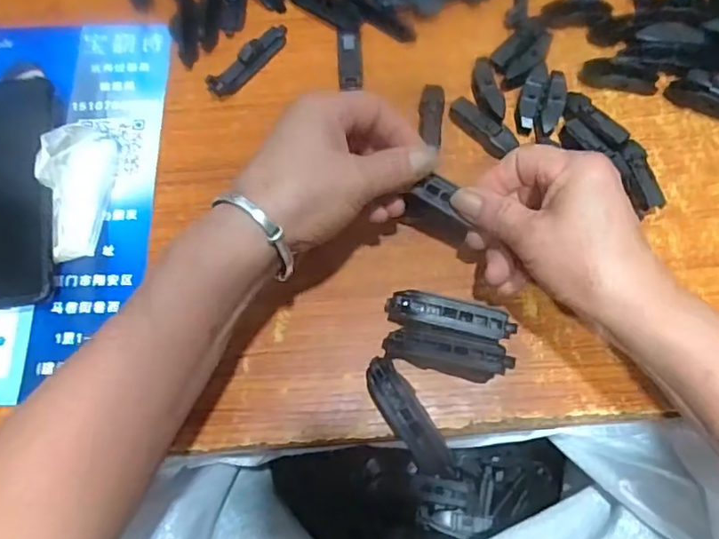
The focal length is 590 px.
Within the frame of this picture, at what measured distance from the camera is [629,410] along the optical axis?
346mm

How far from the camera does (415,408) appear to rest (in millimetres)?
334

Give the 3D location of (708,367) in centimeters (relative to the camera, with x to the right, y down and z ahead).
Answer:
(15.5, 4.3, 25.9)

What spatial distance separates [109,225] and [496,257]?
0.843ft

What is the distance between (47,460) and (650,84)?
1.409ft

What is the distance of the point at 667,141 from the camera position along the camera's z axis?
0.403 meters

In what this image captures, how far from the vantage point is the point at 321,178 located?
0.948 feet

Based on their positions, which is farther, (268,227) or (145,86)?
(145,86)

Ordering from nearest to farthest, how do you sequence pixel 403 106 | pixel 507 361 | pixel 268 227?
pixel 268 227
pixel 507 361
pixel 403 106

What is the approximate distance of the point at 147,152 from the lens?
1.373 ft

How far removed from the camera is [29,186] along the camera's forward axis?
0.382 m

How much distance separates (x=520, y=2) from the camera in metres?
0.439

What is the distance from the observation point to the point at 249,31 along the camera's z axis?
448 mm

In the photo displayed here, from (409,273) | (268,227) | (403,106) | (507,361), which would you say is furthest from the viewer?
(403,106)

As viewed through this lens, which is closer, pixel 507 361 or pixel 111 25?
pixel 507 361

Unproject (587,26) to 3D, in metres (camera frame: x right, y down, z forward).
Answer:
(0.167, -0.179, 0.429)

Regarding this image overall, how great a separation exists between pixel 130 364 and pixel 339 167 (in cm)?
13.6

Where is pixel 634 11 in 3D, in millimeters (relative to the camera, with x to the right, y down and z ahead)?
(203, -191, 432)

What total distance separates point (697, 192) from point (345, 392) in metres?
0.268

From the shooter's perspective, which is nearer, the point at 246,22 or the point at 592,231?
the point at 592,231

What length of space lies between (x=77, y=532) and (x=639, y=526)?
1.098 ft

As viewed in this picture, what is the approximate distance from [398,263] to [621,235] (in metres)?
0.142

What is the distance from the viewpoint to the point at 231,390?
359 millimetres
